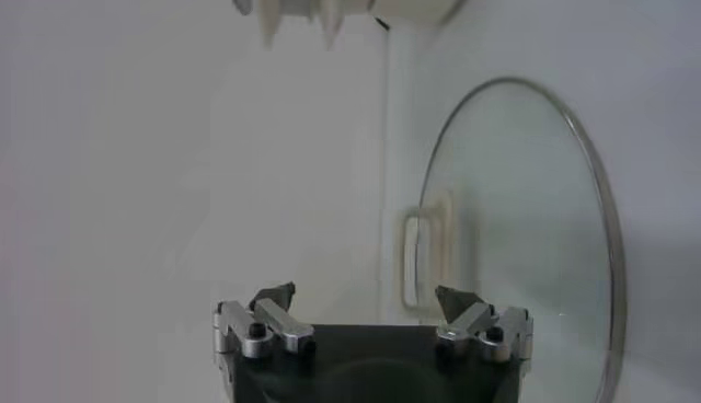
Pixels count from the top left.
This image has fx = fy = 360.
Quick one: depth of the spot at (39, 312)? Answer: I'd say 57.0 centimeters.
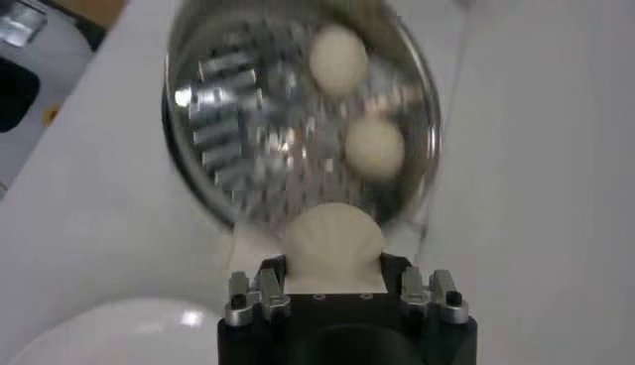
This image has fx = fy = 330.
Quick one: depth of the spot at (495, 312)? Answer: I'd say 47.4 centimeters.
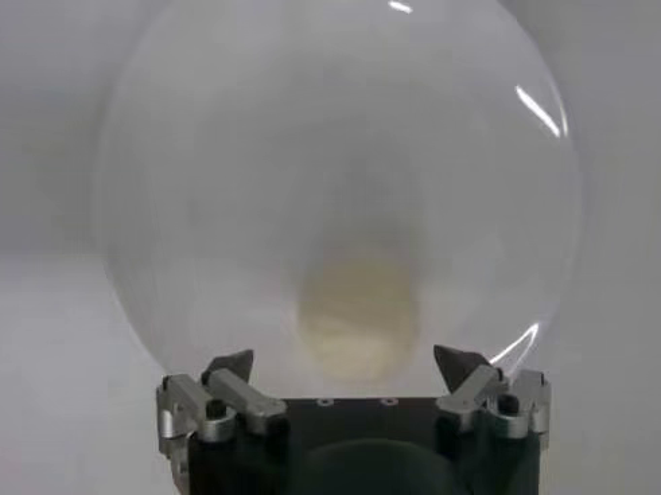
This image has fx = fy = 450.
Quick one: depth of the spot at (275, 320)? Answer: I'd say 28.7 centimeters.
